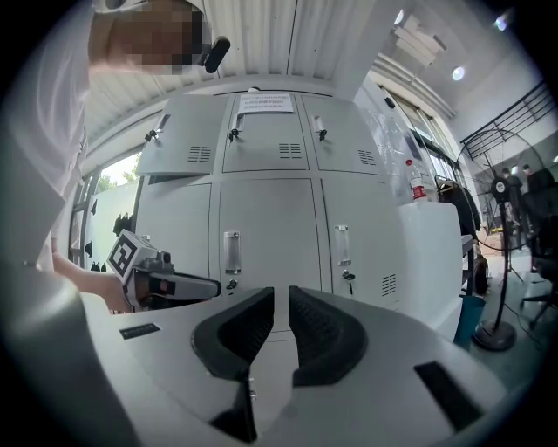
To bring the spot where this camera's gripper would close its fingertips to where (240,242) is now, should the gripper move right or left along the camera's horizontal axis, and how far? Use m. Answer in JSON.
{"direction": "left", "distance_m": 0.096}

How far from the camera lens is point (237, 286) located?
30.7 cm

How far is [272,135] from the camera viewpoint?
0.40m

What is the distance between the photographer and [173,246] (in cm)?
31.2

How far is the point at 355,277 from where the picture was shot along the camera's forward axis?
0.33m

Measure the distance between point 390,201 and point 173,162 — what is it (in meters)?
0.73

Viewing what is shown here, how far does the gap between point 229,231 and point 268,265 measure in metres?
0.13

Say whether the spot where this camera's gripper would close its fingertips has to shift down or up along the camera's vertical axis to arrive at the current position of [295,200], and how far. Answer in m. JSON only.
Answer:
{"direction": "up", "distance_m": 0.114}

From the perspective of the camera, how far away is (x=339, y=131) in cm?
43.0

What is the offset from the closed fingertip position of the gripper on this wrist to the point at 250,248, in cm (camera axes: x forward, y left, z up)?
(22.2, 6.8, -1.3)

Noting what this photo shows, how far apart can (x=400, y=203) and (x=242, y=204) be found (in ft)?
1.83

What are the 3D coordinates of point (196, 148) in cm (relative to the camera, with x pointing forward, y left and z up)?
(35.4, 27.1, 23.8)

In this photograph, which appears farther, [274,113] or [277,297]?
[274,113]

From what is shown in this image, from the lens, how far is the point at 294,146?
15.63 inches

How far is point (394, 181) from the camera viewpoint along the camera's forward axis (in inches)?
16.51

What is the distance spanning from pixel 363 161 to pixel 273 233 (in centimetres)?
41.4

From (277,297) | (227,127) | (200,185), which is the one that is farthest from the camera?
(227,127)

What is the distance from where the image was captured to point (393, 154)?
0.53 metres

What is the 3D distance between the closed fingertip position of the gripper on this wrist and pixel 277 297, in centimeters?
24.5

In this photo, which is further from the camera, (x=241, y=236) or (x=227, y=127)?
(x=227, y=127)

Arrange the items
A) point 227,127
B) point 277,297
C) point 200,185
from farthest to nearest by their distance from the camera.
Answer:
point 227,127 > point 200,185 > point 277,297

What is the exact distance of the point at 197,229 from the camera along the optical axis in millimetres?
327

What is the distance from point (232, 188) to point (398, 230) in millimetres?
560

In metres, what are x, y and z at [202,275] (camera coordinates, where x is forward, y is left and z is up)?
(0.305, 0.204, -0.139)

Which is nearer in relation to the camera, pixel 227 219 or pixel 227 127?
pixel 227 219

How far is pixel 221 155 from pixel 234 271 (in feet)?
1.15

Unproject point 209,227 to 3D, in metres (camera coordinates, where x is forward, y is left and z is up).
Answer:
(0.331, 0.190, -0.013)
